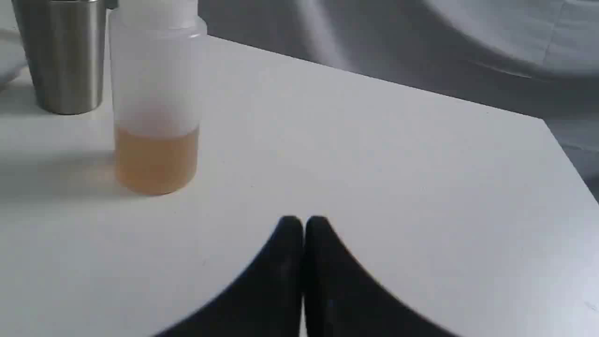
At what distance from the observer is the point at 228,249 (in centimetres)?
34.1

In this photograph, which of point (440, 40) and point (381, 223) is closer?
point (381, 223)

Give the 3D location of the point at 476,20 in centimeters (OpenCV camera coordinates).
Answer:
(51.2, -40.0, 122.5)

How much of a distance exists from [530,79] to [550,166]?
83.5 cm

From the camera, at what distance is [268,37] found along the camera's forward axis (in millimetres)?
1294

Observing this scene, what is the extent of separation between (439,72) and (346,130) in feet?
2.913

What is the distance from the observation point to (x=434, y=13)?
1225 mm

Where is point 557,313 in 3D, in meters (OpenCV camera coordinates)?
(0.226, 0.137, 0.369)

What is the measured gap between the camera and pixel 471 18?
1.223m

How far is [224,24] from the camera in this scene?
1290 millimetres

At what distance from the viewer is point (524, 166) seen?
576mm

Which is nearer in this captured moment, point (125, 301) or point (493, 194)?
point (125, 301)

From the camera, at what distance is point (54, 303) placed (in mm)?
271

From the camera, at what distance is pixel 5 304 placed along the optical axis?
0.262 metres

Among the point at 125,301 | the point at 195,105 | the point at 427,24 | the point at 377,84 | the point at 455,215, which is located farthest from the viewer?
the point at 427,24

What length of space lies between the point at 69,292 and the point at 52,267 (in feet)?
0.086

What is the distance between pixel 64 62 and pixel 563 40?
4.346 feet
